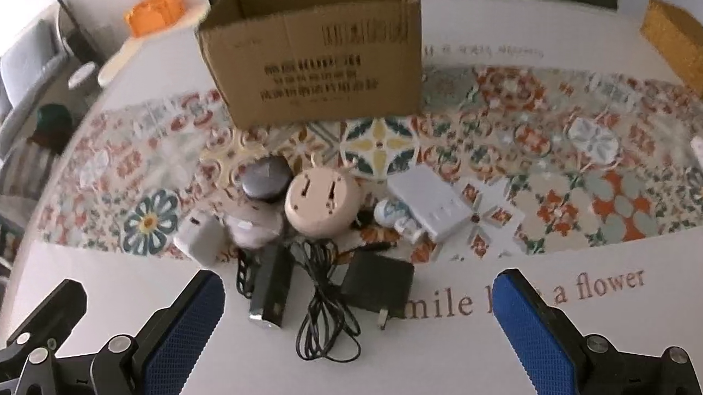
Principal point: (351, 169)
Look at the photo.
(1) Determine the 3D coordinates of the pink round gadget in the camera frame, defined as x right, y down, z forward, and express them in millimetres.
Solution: (-31, 22, 292)
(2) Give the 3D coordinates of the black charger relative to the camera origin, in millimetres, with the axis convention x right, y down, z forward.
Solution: (16, 82, 253)
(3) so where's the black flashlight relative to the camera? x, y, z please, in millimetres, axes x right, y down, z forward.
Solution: (-71, 90, 257)
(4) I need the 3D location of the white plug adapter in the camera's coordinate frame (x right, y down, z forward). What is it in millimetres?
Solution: (-143, 55, 274)
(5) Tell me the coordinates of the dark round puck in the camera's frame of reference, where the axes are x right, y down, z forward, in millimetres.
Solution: (-92, -3, 326)
